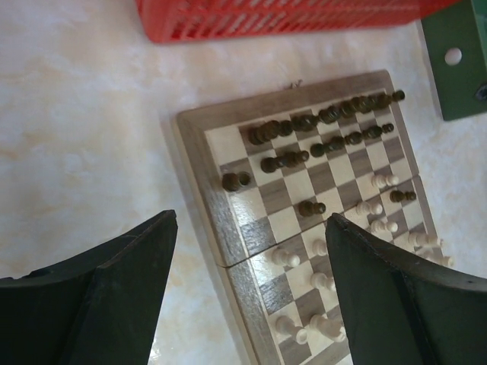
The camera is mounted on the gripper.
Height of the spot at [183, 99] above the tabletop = 0.00 metres.
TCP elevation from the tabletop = 0.14 metres.
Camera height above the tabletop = 0.28 metres.
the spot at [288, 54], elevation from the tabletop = 0.00 metres.
